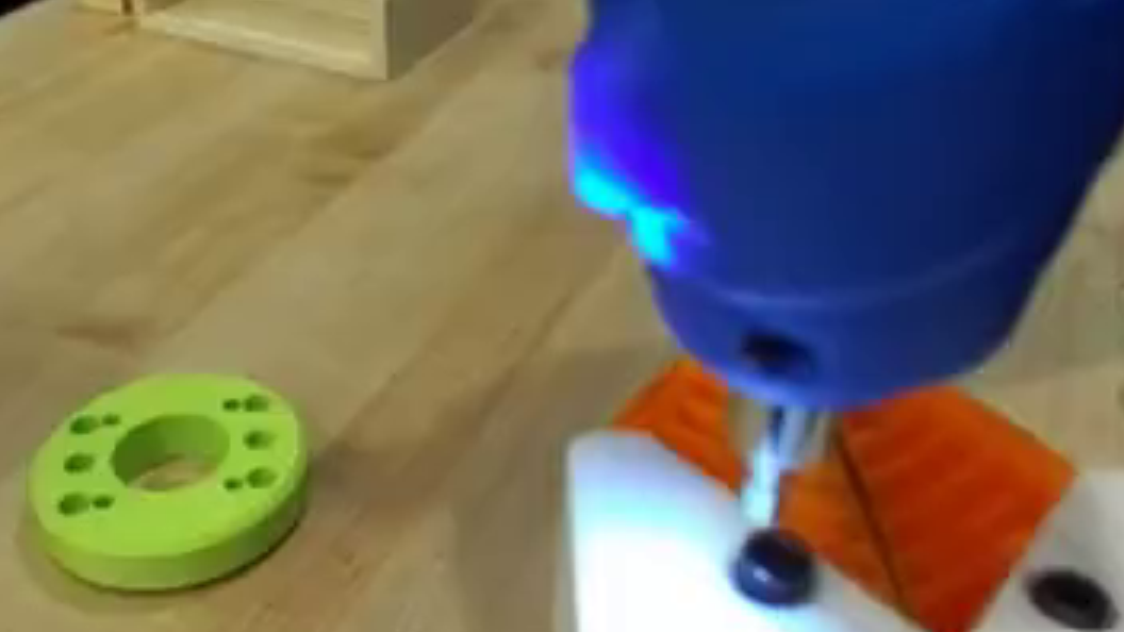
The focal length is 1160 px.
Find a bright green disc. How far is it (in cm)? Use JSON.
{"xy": [164, 477], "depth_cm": 39.6}
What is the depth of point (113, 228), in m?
0.54
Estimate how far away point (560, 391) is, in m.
0.45
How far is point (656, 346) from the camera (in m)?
0.47
